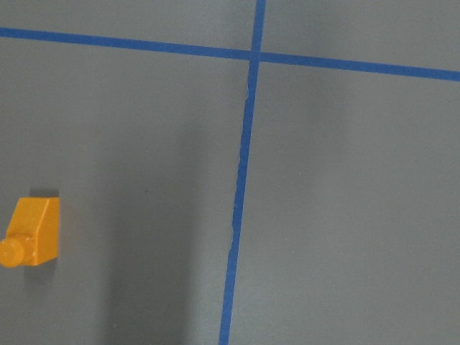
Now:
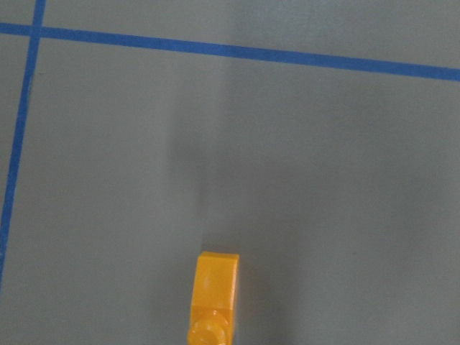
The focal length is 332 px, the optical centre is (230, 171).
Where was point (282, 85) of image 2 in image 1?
[89, 63]
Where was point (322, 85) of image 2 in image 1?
[120, 62]
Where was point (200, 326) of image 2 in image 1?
[6, 244]
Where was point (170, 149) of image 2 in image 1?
[2, 115]
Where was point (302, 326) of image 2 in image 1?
[109, 250]
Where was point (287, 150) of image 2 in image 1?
[94, 114]
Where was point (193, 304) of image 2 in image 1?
[8, 231]
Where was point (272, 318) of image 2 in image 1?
[86, 245]
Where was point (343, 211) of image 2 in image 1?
[138, 160]
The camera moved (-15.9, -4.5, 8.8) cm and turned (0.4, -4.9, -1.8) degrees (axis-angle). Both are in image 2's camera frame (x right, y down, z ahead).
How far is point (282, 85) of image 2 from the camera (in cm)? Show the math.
Same point in image 1: (89, 63)
Lens distortion: small
Corrected for the turn = (89, 63) rotated by (-0.4, 4.9, 1.8) degrees = (125, 65)
Disparity in x = 125 - 282 = -157 px
Pixels from centre = 125 - 230 = -105 px
Depth = (focal length * move right - pixels from centre * move ahead) / disparity = (332 * (-15.9) - (-105) * 8.8) / (-157) = (-5278.8 - (-924)) / (-157) = -4354.8 / (-157) = 27.7 cm
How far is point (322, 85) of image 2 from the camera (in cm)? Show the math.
Same point in image 1: (120, 62)
Lens distortion: small
Corrected for the turn = (120, 62) rotated by (-0.4, 4.9, 1.8) degrees = (154, 64)
Disparity in x = 154 - 322 = -168 px
Pixels from centre = 154 - 230 = -76 px
Depth = (focal length * move right - pixels from centre * move ahead) / disparity = (332 * (-15.9) - (-76) * 8.8) / (-168) = (-5278.8 - (-668.8)) / (-168) = -4610 / (-168) = 27.4 cm
